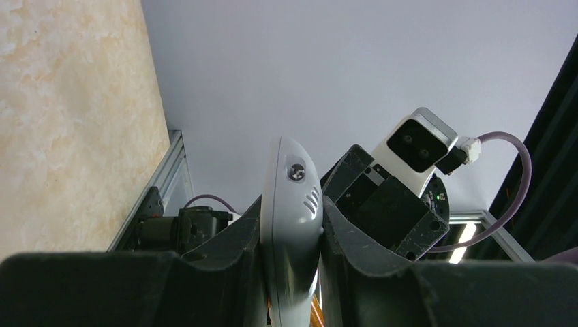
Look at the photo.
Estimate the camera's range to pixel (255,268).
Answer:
8.3 centimeters.
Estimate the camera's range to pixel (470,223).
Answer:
94.5 centimeters.
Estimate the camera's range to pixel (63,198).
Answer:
32.9 centimeters.
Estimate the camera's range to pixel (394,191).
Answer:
24.5 centimeters.
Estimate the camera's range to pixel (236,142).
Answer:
77.4 centimeters.
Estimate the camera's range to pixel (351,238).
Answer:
9.2 centimeters.
